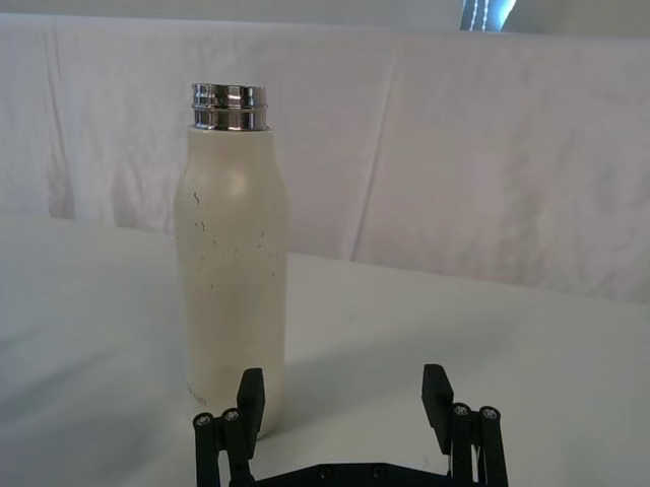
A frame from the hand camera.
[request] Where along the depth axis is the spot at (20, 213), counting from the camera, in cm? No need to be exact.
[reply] It's 68 centimetres away.
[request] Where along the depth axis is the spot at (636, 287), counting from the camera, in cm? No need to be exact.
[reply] It's 56 centimetres away.
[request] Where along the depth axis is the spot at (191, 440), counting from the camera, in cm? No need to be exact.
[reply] It's 27 centimetres away.
